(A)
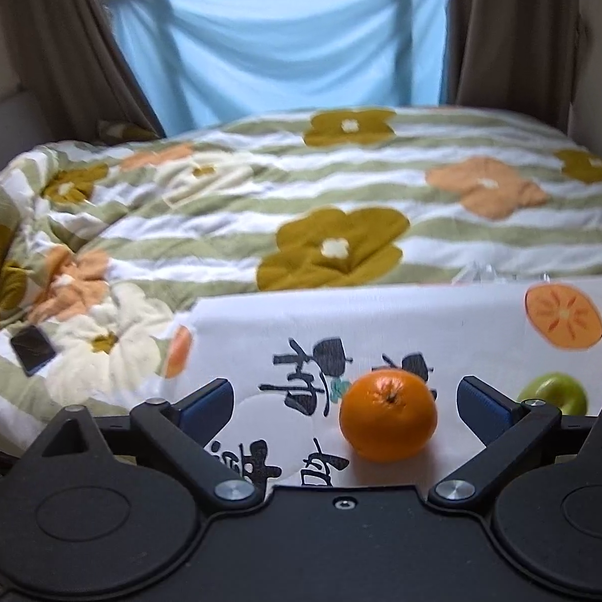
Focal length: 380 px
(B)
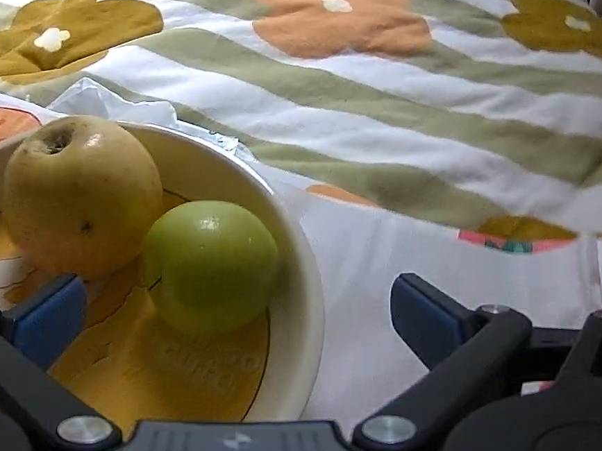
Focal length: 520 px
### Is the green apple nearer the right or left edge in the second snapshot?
left

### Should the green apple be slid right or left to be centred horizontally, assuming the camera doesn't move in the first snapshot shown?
left

